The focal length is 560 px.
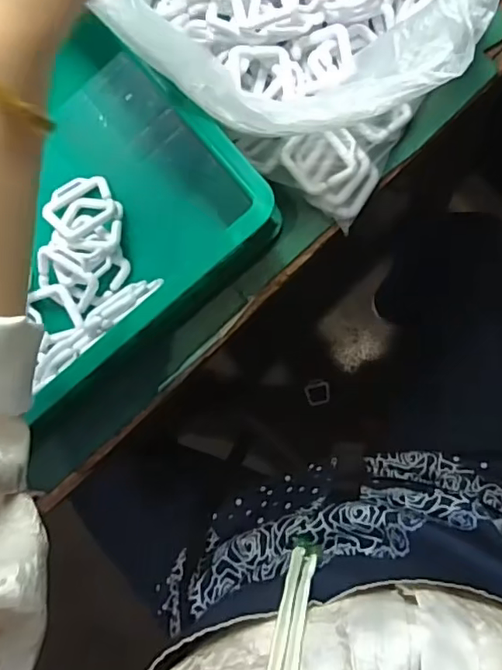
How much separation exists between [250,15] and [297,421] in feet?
3.204

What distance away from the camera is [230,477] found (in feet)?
2.275

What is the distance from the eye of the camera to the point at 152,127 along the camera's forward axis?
0.461 metres

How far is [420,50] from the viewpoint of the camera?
0.312 m

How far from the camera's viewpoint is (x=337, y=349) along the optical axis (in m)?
1.222

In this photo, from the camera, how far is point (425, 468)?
0.537m

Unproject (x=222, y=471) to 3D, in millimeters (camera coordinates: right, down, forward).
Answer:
(-28, 159, 694)

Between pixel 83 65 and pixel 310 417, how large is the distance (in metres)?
0.929

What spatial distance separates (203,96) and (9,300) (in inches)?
6.75

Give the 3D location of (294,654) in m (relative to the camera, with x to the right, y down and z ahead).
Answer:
(0.020, 0.125, 0.234)

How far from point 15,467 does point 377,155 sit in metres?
0.305

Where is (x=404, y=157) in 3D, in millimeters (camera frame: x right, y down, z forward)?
(122, -140, 414)

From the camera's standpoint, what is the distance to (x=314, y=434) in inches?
49.05

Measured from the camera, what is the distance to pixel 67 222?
0.455 m

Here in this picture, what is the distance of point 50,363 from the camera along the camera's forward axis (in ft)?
1.380

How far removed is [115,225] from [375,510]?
0.285 m

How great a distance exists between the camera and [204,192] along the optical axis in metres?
0.451
